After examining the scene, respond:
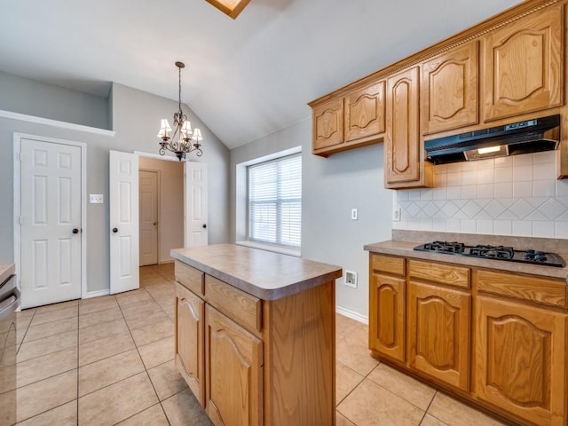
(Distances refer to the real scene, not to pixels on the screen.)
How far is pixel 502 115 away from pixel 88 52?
4145mm

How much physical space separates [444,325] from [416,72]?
1.83 metres

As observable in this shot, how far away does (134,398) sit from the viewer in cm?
156

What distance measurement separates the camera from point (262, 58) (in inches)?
106

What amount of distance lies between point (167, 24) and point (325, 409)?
3387mm

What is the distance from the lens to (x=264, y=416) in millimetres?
963

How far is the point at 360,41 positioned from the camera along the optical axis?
2107 mm

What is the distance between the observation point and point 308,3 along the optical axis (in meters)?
2.01

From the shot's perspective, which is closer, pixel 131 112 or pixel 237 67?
pixel 237 67

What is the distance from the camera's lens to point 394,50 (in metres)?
2.06

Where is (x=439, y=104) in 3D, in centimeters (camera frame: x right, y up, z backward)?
(114, 80, -175)

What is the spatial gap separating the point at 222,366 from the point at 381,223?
190 centimetres

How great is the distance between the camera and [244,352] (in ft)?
3.32

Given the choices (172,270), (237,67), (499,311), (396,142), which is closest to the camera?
(499,311)

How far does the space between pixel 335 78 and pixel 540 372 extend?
8.76 feet

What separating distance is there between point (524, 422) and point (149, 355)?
101 inches

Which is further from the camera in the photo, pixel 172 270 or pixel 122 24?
pixel 172 270

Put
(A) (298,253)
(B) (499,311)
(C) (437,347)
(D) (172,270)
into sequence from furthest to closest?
(D) (172,270), (A) (298,253), (C) (437,347), (B) (499,311)

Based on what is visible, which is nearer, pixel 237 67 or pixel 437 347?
pixel 437 347

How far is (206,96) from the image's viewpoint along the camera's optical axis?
12.4ft

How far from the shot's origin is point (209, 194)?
15.0 feet

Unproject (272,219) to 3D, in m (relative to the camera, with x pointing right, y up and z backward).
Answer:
(-0.21, -0.12, -4.19)

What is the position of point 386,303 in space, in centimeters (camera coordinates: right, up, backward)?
(78, -69, -181)
